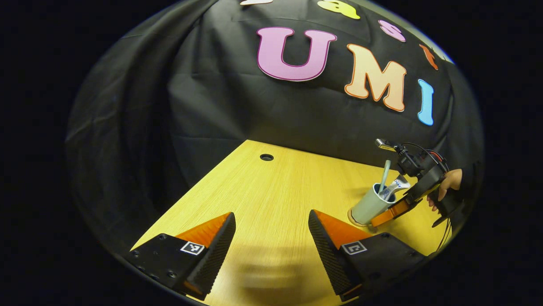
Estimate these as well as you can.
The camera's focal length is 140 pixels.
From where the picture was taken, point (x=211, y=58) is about 447 mm away.
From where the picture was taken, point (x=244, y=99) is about 538 mm away.
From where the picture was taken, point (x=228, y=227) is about 111 mm away.
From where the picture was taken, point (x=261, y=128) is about 597 mm away.
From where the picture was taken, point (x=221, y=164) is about 423 mm away.
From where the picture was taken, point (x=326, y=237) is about 86 mm away.
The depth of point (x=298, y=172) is 461 mm.
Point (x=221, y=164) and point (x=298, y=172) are 253 mm apart.
